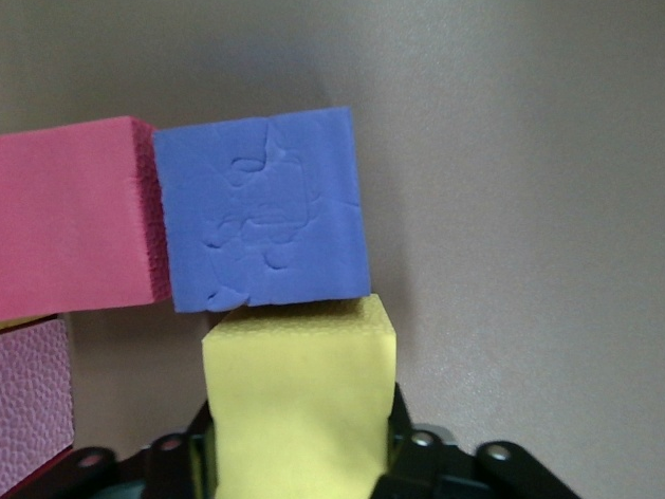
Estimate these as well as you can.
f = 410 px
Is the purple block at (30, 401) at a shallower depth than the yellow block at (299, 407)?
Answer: No
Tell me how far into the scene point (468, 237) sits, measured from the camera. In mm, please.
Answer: 182 mm
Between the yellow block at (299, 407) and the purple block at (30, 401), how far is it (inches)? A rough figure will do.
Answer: 5 in
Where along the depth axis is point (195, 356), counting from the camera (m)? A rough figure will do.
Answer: 0.19 m
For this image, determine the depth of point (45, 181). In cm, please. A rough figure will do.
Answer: 13 cm
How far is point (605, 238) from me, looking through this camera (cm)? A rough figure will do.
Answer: 18 cm
